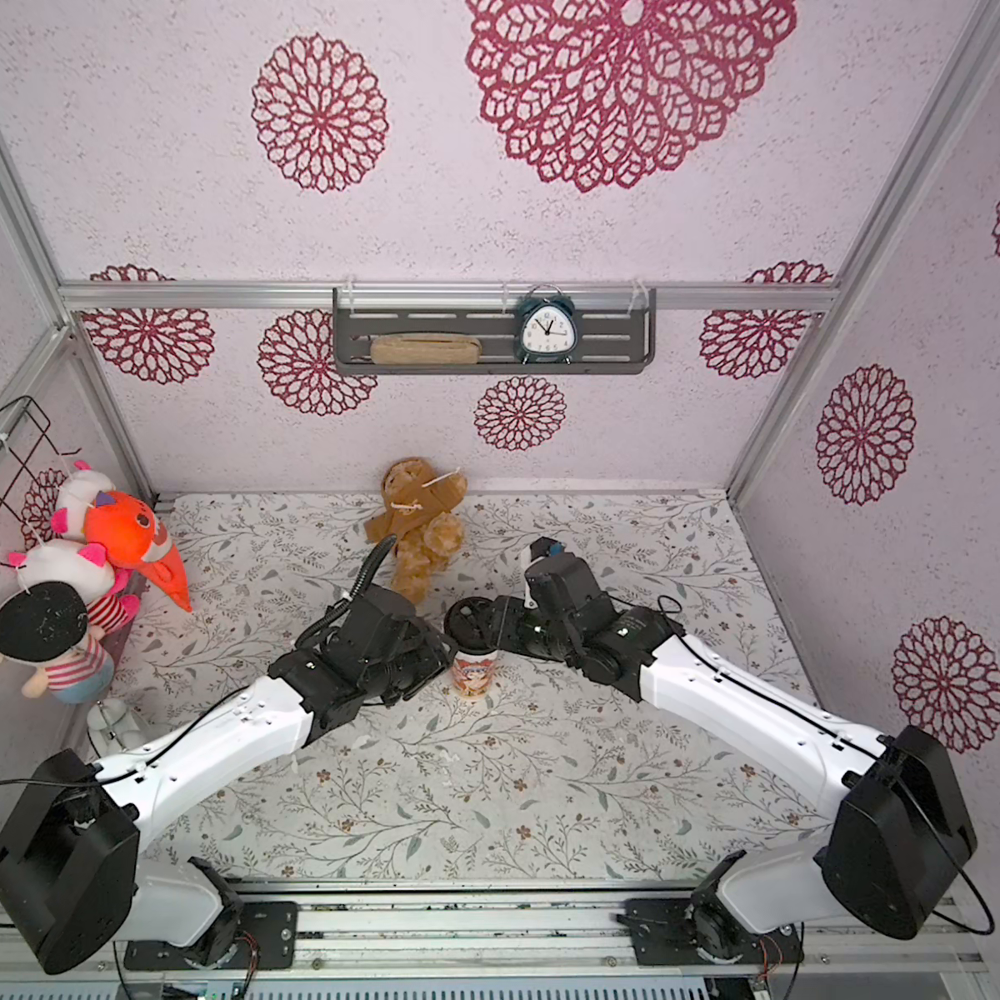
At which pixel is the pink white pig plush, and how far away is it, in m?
(67, 557), 0.858 m
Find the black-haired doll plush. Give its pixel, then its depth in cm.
(47, 625), 78.0 cm
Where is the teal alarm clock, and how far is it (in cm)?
(547, 324), 91.5 cm
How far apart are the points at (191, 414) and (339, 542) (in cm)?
35.7
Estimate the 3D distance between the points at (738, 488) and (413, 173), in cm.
86.1
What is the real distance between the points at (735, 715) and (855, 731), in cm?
8.0
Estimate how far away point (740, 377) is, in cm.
109.2
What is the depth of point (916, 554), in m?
0.843
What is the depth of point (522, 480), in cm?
126.6
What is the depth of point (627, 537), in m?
1.179
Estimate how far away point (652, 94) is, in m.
0.768
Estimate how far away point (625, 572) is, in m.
1.122
